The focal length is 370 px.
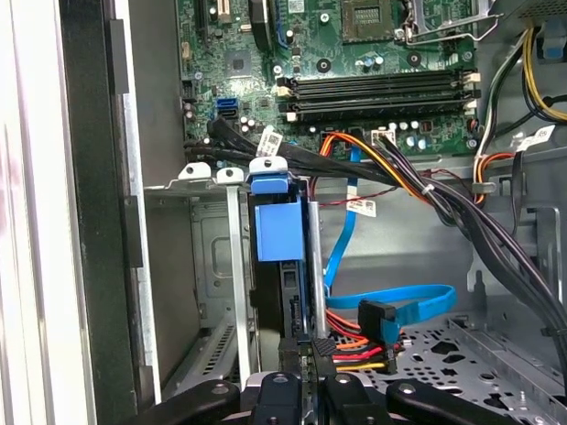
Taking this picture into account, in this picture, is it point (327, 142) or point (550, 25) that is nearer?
point (327, 142)

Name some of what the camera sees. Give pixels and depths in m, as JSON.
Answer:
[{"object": "metal drive cage", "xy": [206, 266], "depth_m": 0.326}, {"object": "disk", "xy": [279, 233], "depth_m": 0.169}]

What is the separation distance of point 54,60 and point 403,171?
1.067 feet

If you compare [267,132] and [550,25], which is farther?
[550,25]

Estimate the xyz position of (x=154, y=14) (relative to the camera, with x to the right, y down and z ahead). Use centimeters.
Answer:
(-8.9, -13.7, 24.9)

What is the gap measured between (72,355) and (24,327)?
5.4cm

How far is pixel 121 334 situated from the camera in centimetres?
15.6

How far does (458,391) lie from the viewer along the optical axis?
21.7cm

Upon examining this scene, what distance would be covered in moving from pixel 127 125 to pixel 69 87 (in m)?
0.027

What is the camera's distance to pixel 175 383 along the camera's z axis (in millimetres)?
214

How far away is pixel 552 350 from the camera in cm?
23.1

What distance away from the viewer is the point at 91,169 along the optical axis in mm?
154

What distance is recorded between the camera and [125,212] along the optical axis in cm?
15.9

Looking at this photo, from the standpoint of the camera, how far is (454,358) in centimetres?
26.0

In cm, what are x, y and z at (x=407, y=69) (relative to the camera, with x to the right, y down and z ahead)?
(10.4, -12.1, 30.5)

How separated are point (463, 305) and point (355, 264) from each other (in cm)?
10.3

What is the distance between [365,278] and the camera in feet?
1.080
